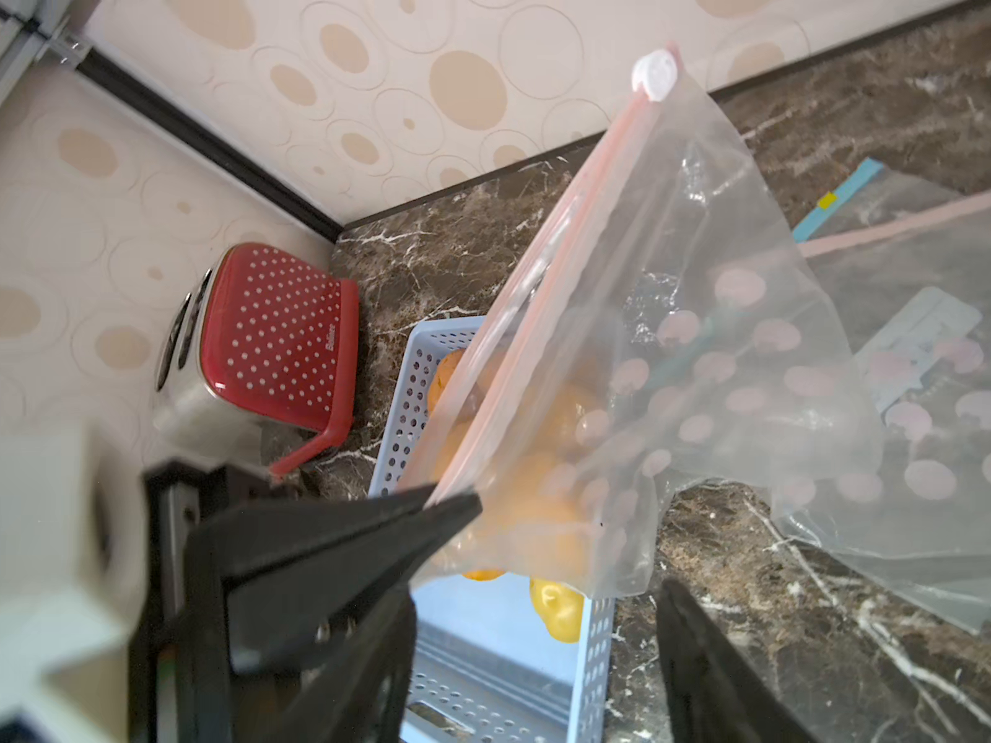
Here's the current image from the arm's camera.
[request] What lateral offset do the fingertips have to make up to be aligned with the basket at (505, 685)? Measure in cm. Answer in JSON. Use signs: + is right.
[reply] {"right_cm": -2.8}
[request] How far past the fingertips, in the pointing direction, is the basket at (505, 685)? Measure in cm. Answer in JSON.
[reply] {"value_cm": 15.6}
